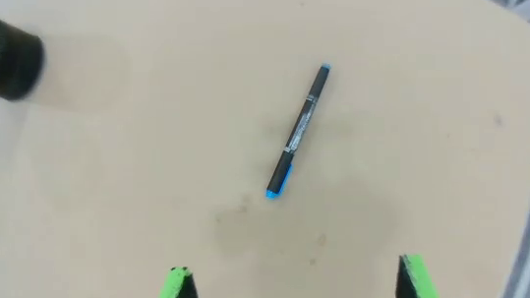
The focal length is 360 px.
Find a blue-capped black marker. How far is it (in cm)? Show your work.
Position in the image: (284, 165)
Edge pixels: (271, 197), (326, 63)
Span in pixels = √((326 − 271)² + (197 − 63)²) = 145 px
Actual span ≈ 13.2 cm
Depth = focal length × actual span / span in pixels = 360 × 13.2 / 145 = 32.8 cm
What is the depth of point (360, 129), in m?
0.326
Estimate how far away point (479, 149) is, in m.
0.334
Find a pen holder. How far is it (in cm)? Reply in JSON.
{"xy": [9, 54], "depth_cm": 24.8}
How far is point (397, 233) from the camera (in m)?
0.336
